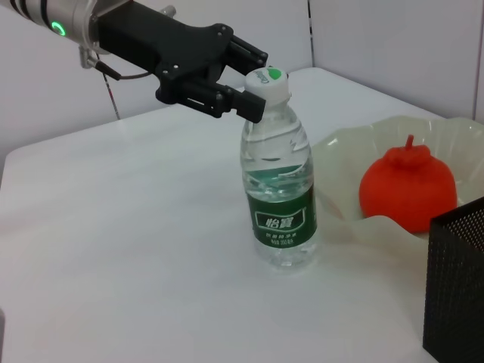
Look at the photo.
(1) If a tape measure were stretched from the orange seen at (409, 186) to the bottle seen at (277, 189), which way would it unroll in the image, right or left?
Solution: Left.
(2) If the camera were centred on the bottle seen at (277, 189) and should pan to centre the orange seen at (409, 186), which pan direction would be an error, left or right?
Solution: Left.
